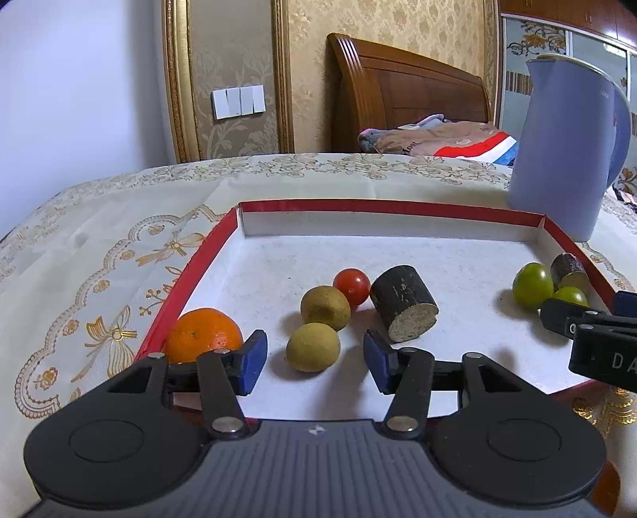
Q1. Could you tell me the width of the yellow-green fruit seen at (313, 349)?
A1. 29 millimeters

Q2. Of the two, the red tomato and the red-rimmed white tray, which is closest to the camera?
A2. the red tomato

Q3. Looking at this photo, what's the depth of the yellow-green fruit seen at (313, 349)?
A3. 149 millimeters

